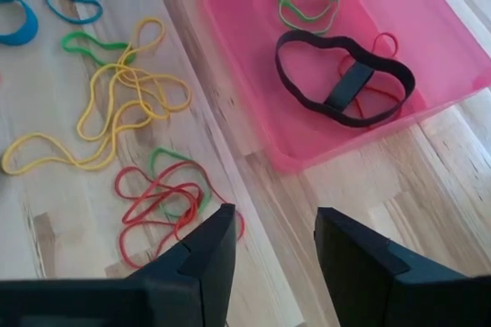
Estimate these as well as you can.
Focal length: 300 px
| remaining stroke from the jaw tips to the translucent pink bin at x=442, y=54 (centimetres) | 22.1 |
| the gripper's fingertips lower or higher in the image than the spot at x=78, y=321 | higher |
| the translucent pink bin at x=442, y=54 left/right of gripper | right |
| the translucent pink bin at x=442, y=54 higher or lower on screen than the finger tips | higher |
